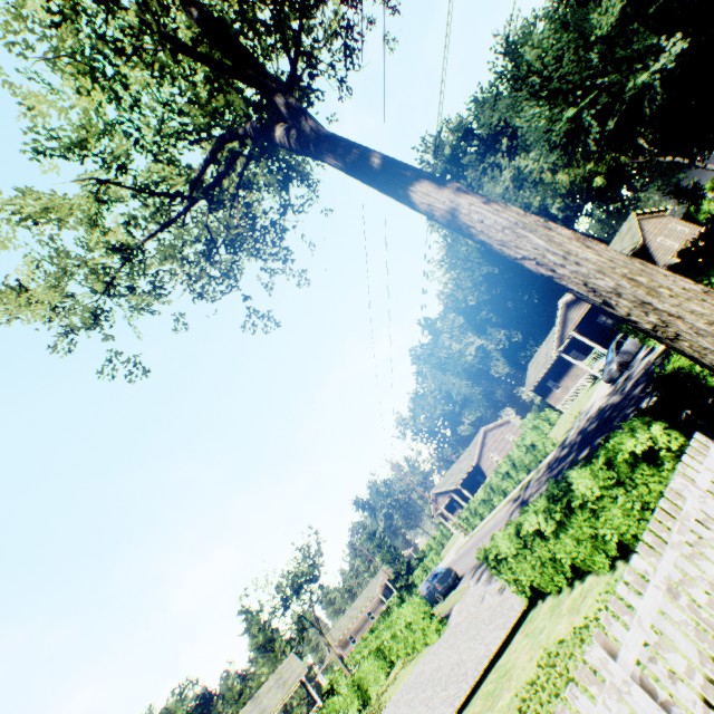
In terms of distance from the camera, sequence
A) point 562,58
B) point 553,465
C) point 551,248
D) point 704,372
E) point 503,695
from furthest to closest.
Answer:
point 553,465
point 562,58
point 503,695
point 704,372
point 551,248

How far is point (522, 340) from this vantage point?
60562 mm

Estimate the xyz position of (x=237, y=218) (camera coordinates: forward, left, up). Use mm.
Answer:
(13711, 4606, 5334)

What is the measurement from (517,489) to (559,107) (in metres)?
27.8

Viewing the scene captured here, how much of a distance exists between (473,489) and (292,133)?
55.3 m

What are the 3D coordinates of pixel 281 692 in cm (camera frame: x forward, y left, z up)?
(3192, 673, -2998)

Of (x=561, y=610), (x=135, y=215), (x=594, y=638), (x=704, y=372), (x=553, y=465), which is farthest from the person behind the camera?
(x=553, y=465)

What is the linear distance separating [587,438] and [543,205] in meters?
36.5

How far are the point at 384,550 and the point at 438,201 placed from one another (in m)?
63.2

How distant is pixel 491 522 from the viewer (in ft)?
104

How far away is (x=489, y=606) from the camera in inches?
555

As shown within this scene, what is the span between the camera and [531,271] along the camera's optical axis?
4227 mm

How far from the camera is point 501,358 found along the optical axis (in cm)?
6141

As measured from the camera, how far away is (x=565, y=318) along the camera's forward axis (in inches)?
1294

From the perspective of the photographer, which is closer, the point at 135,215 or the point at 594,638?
the point at 594,638

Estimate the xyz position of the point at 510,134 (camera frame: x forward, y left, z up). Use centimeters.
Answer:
(5172, -2222, 3224)

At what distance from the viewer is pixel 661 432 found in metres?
5.64

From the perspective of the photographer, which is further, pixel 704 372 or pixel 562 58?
pixel 562 58

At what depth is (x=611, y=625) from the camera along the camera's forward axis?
326 cm

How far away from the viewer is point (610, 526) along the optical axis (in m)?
7.27

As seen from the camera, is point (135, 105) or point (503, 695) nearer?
point (135, 105)

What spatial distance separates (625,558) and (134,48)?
40.8ft

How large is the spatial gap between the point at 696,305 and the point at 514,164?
60676mm
